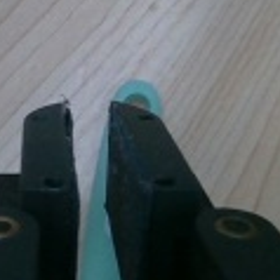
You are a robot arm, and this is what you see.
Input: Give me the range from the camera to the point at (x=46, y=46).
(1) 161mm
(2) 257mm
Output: 1
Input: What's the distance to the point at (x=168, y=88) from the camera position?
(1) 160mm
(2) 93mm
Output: 1
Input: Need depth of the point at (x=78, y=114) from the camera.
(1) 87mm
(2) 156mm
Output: 2
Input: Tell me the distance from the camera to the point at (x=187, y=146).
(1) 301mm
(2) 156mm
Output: 2
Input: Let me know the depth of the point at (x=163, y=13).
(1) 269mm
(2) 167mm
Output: 2
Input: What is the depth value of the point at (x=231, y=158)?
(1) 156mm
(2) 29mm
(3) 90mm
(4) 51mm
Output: 1
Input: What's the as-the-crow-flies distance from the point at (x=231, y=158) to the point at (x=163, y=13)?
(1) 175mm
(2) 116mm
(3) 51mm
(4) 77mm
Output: 3
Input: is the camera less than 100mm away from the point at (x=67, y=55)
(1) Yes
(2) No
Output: 2
